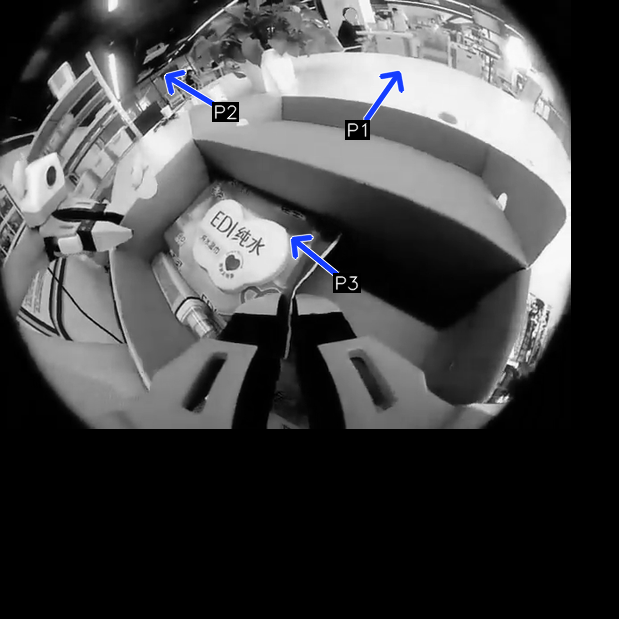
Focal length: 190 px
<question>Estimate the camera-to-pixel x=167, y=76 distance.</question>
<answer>3.908 m</answer>
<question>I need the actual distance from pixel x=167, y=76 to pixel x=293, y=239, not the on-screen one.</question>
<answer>6.860 m</answer>
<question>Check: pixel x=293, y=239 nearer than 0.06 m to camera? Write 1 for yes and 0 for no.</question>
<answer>0</answer>
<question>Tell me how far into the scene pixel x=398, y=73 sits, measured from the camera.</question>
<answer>0.356 m</answer>
